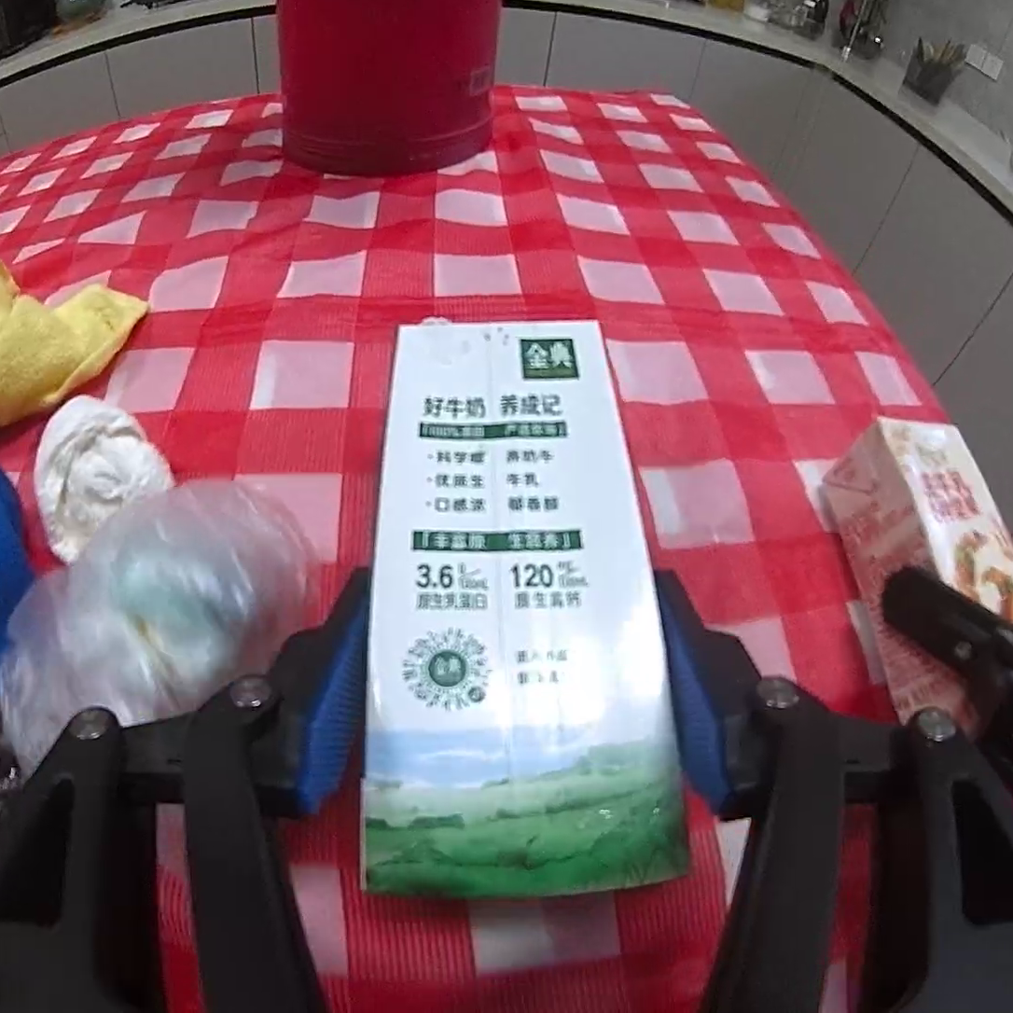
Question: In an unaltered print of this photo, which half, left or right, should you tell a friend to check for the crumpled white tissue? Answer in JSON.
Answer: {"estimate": "left"}

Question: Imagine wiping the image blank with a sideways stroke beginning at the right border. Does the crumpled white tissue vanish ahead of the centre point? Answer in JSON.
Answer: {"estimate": "no"}

